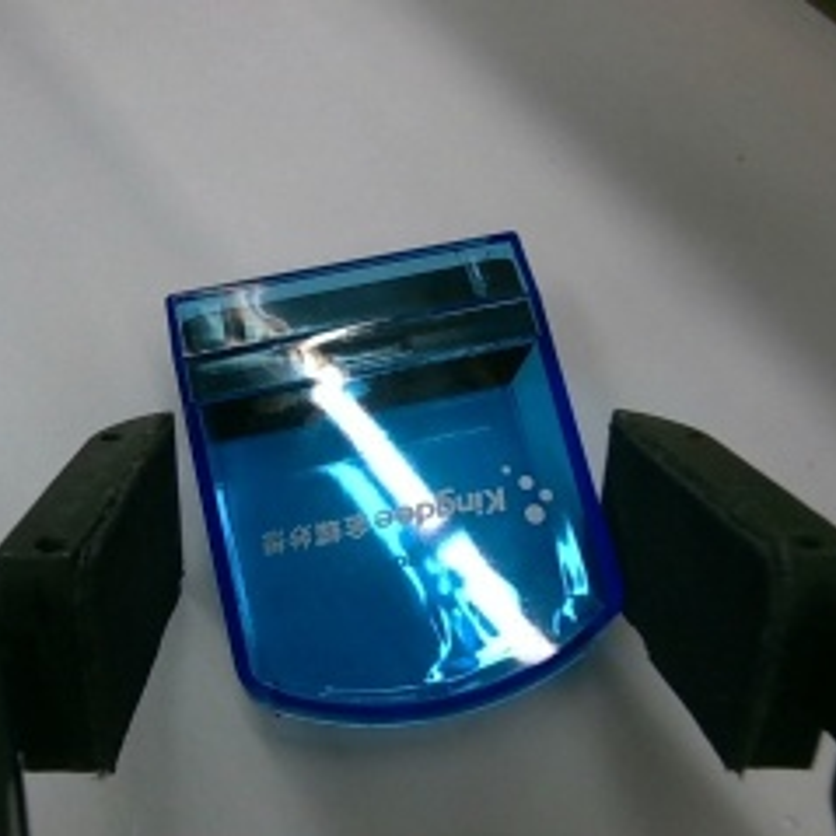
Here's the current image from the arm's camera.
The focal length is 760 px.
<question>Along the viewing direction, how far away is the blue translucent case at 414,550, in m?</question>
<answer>0.092 m.</answer>
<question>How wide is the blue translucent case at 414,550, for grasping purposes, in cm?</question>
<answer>4.4 cm.</answer>
